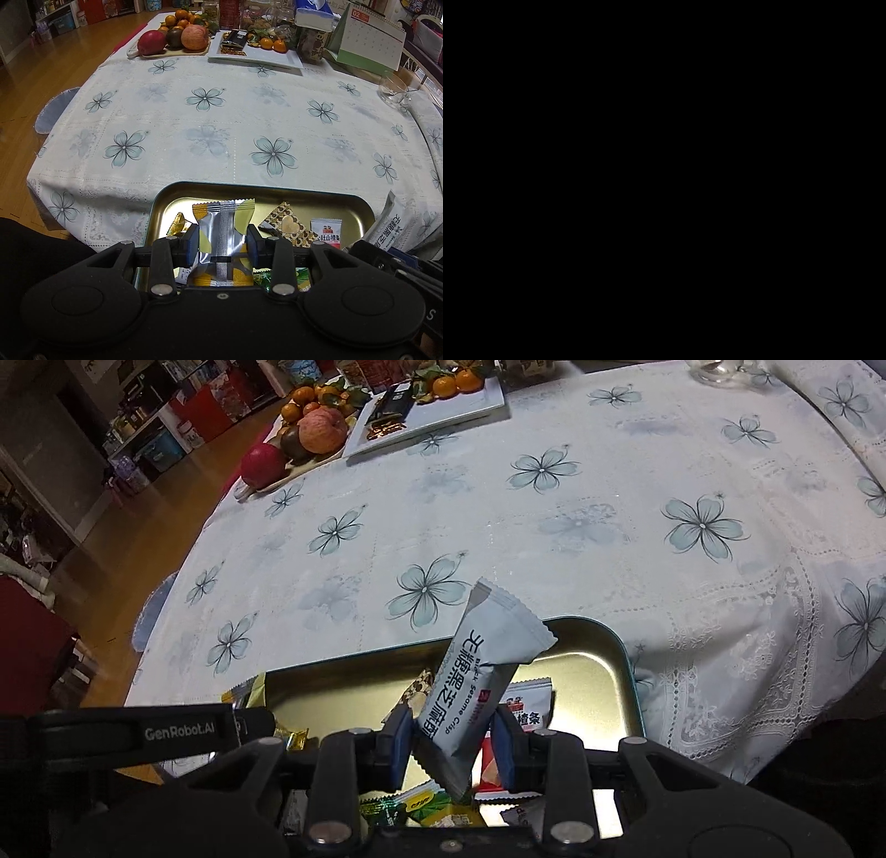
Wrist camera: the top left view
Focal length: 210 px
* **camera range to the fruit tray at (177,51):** 498 mm.
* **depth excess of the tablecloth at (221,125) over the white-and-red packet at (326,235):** 107 mm.
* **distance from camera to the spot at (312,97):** 416 mm.
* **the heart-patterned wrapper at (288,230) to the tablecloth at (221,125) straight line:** 212 mm.
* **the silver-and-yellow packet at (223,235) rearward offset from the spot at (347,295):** 100 mm.
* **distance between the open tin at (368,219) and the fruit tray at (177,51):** 604 mm.
